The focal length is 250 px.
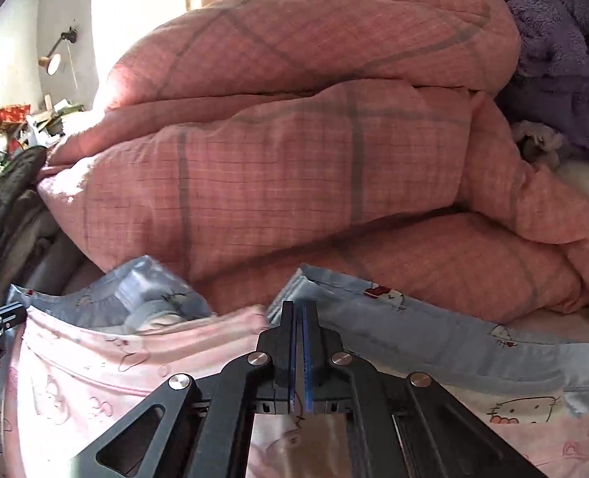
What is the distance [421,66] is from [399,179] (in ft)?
0.292

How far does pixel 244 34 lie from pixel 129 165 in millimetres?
128

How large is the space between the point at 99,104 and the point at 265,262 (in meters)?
0.324

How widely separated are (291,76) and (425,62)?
0.099 metres

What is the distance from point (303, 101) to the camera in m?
0.143

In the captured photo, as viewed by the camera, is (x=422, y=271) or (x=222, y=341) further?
(x=422, y=271)

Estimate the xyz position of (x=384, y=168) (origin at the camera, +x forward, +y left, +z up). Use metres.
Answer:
(0.142, -0.054, 0.042)

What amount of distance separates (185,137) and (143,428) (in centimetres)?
15.7

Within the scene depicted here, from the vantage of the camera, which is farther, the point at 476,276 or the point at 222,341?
the point at 476,276

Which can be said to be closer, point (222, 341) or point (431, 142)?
point (222, 341)

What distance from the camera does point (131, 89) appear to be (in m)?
0.201

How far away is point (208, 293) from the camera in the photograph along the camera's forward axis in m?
0.152

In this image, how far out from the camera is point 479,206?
0.506ft

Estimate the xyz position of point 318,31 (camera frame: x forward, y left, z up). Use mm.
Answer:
(129, -16, 141)

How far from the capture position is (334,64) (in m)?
0.146

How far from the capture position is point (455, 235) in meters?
0.154

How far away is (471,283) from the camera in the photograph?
0.135m

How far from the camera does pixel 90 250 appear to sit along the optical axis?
0.168 meters

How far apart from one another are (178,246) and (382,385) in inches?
5.75

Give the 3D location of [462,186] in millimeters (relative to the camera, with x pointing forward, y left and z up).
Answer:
(155, -124, 40)

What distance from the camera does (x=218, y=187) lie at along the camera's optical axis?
0.481 feet
